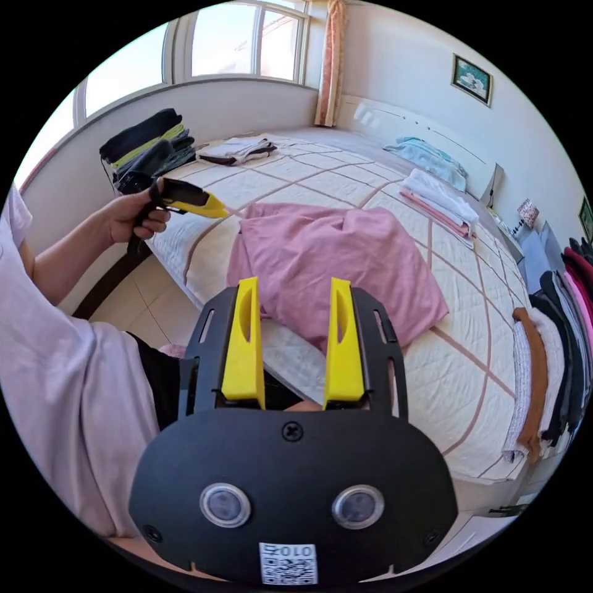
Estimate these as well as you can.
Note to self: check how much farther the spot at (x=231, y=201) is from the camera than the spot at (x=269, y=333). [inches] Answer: 4.7 inches
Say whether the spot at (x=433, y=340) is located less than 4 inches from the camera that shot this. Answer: no
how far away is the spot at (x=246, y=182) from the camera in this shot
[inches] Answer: 19.3 inches
